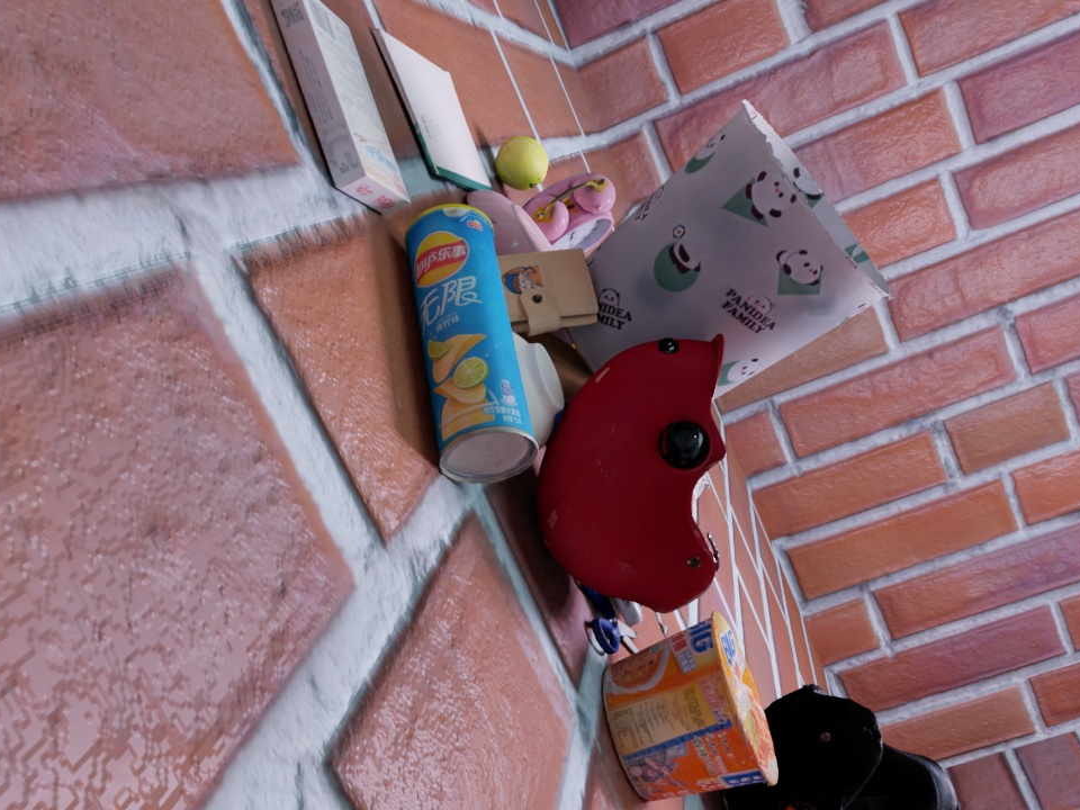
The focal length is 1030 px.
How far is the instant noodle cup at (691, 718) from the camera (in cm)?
89.7
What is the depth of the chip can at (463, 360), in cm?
76.3
